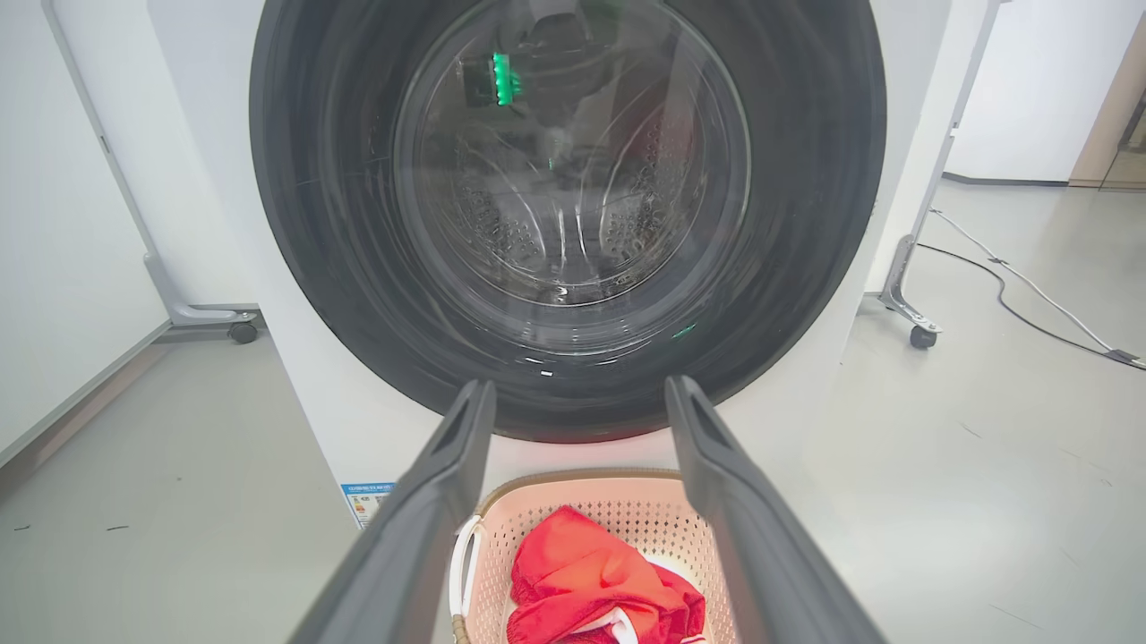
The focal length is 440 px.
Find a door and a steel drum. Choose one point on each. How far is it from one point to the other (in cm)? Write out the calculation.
Door: pixel (806, 179), depth ≈ 32.9 cm
Steel drum: pixel (554, 223), depth ≈ 41.6 cm
Offset in the image plane ≈ 19.7 cm
Depth offset = 41.6 - 32.9 = 8.7 cm
Distance = sqrt(offset in the image plane^2 + depth offset^2) = sqrt(19.7^2 + 8.7^2) = 21.5 cm
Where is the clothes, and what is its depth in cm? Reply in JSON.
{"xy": [581, 581], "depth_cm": 41.2}
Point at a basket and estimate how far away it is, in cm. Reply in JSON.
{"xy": [581, 474], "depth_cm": 49.8}
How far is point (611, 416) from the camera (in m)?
0.413
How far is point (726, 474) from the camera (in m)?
0.068
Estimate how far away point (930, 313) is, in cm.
114.6
